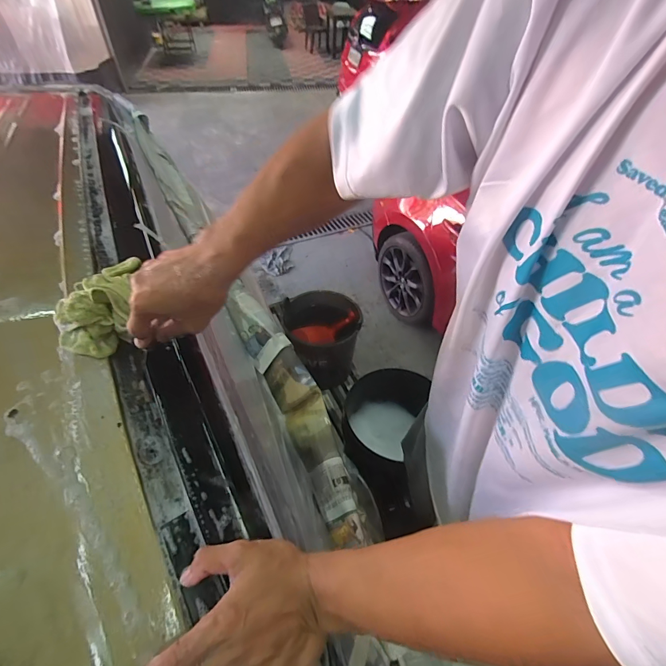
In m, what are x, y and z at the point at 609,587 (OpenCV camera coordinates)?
(0.142, 0.130, 0.195)

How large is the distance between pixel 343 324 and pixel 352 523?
961mm

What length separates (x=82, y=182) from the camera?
73.1 cm

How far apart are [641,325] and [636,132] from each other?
0.08 m

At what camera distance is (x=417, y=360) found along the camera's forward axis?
2461 mm

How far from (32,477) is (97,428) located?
66 millimetres

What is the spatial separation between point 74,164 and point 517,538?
99.1 centimetres

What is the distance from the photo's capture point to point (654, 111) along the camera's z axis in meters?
0.16

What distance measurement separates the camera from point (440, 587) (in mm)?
252

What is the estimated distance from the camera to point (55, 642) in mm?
291

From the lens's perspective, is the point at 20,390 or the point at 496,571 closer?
the point at 496,571

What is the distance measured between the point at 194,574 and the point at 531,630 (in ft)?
0.84

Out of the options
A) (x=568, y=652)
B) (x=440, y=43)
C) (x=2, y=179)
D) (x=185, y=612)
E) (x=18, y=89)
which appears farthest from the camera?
(x=18, y=89)

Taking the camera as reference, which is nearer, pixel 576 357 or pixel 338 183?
pixel 576 357

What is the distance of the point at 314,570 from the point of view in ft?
1.04

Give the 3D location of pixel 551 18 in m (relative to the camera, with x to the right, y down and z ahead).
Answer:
(0.105, -0.153, 0.183)

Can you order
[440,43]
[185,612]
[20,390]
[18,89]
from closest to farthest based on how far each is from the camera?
[440,43] < [185,612] < [20,390] < [18,89]

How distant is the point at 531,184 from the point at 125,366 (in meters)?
0.46

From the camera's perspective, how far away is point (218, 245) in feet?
1.17

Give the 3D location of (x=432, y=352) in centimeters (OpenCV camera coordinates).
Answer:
(65.7, 12.7, 248.9)

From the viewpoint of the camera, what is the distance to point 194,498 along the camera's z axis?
1.190 ft

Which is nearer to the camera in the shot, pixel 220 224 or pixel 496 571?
pixel 496 571

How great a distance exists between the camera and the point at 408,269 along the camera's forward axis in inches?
98.67
